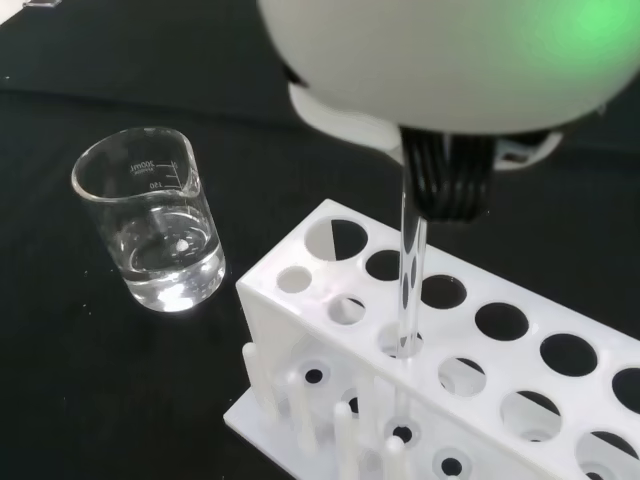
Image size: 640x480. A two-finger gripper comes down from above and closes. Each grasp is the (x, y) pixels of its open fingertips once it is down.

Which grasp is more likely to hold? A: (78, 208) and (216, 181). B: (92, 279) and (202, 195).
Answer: A

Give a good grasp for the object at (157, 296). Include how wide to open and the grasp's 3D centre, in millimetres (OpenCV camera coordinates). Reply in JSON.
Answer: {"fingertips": [[71, 228], [219, 175]], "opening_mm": 90, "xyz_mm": [-104, -24, 364]}

